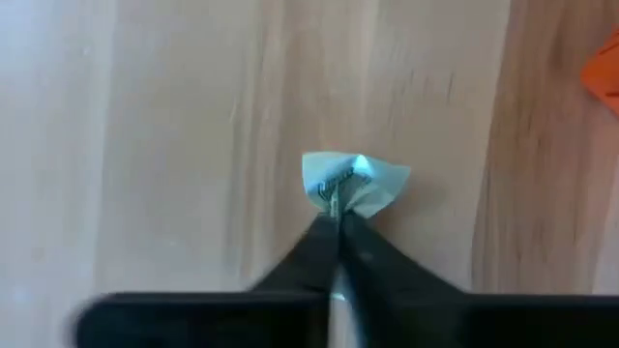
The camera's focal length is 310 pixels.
For the tool tip to get to the orange bin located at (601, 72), move it 7.9 cm right, 5.3 cm up and 0.4 cm forward.
